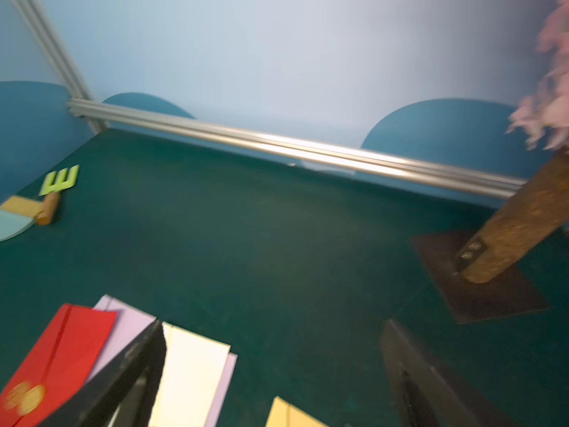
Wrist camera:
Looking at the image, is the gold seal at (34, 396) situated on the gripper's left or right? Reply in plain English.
Easy: left.
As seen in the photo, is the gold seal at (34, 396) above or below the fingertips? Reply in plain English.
The gold seal at (34, 396) appears below the fingertips in the photo.
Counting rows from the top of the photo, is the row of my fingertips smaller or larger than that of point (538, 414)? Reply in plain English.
The row number is smaller for the fingertips.
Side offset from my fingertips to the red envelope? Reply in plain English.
Just about 0.31 m left.
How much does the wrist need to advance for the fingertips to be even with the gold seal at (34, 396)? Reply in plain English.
0.12 m ahead.
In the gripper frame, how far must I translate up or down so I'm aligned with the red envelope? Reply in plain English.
Roughly 0.27 m down.
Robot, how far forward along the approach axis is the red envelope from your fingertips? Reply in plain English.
Roughly 0.14 m.
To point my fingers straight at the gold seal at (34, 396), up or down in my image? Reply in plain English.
Looks like down.
